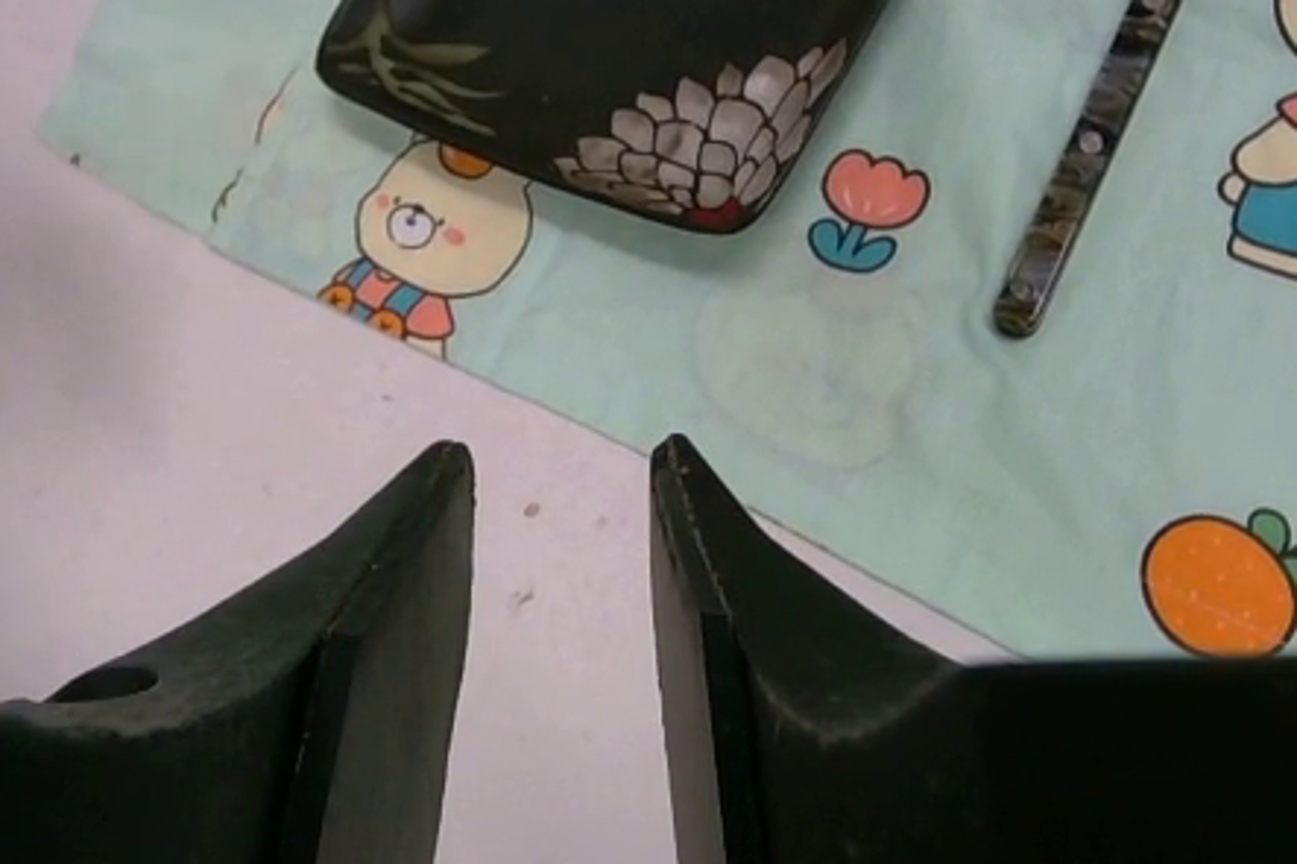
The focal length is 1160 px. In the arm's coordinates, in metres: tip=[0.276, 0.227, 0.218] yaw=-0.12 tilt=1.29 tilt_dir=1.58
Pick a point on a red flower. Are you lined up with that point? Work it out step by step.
Red flower: pixel (871, 188)
Spot straight below the gripper: (876, 629)
Error right in the image ≈ 0.012 m
Error up in the image ≈ 0.126 m
Image right, in the arm's axes = (cos(yaw), sin(yaw)) = (cos(-0.12), sin(-0.12)) = (0.993, -0.120)
Image up, in the arm's axes = (-sin(yaw), cos(yaw)) = (0.120, 0.993)
Move = error right * image right + error up * image up = 0.012 * (0.993, -0.120) + 0.126 * (0.120, 0.993) = (0.027, 0.124) m
Target = tip + move = (0.276, 0.227) + (0.027, 0.124) = (0.303, 0.351) m
Length of the move = sqrt(0.027^2 + 0.124^2) = 0.127 m
Lined up (within 0.02 m)? 0.127 >= 0.02, so no
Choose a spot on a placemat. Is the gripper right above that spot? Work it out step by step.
Placemat: pixel (1248, 449)
Spot straight below the gripper: (876, 629)
Error right in the image ≈ 0.096 m
Error up in the image ≈ 0.038 m
Image right, in the arm's axes = (cos(yaw), sin(yaw)) = (cos(-0.12), sin(-0.12)) = (0.993, -0.120)
Image up, in the arm's axes = (-sin(yaw), cos(yaw)) = (0.120, 0.993)
Move = error right * image right + error up * image up = 0.096 * (0.993, -0.120) + 0.038 * (0.120, 0.993) = (0.100, 0.026) m
Target = tip + move = (0.276, 0.227) + (0.100, 0.026) = (0.376, 0.253) m
Length of the move = sqrt(0.100^2 + 0.026^2) = 0.103 m
Lined up (within 0.02 m)? 0.103 >= 0.02, so no
